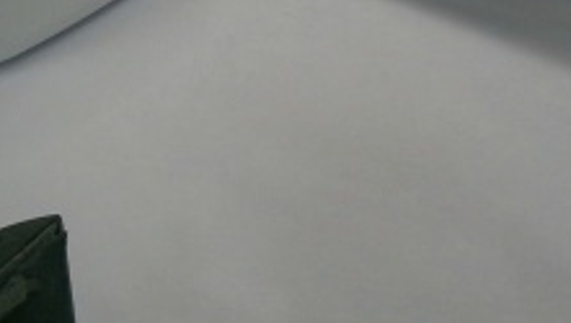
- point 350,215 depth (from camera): 17 centimeters
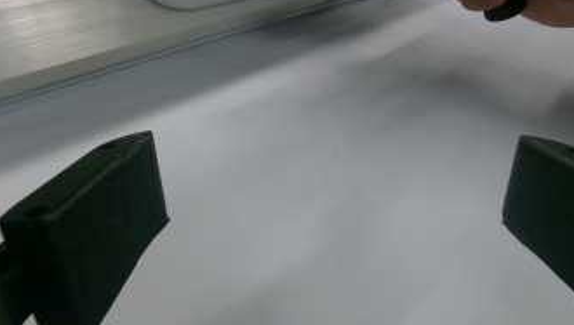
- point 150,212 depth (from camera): 9 centimeters
